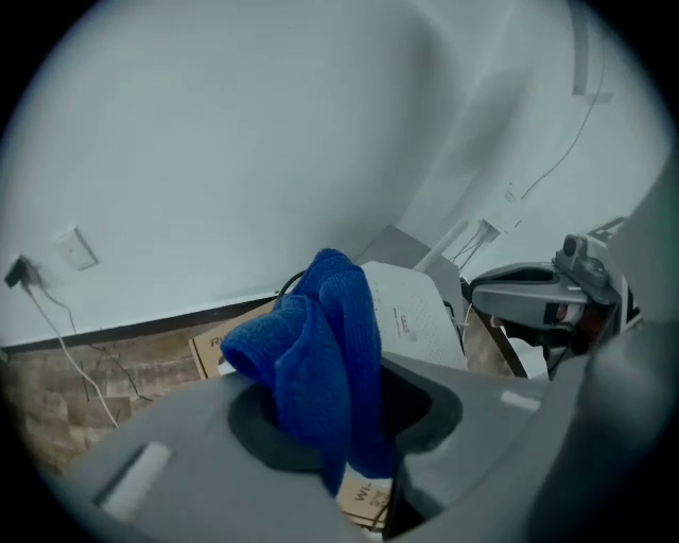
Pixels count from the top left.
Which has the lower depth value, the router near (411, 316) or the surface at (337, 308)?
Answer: Weighing the router near (411, 316) against the surface at (337, 308) for camera distance, the nearer is the surface at (337, 308).
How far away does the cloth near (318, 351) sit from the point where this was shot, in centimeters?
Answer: From the lens, the cloth near (318, 351) is about 7.7 cm away.
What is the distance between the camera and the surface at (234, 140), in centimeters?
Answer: The distance between the lens and the surface at (234, 140) is 17.2 cm.
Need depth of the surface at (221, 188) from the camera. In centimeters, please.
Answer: The estimated depth of the surface at (221, 188) from the camera is 21.3 cm.
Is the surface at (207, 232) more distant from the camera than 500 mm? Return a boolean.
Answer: false
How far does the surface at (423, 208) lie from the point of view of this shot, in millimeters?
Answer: The estimated depth of the surface at (423, 208) from the camera is 422 mm.
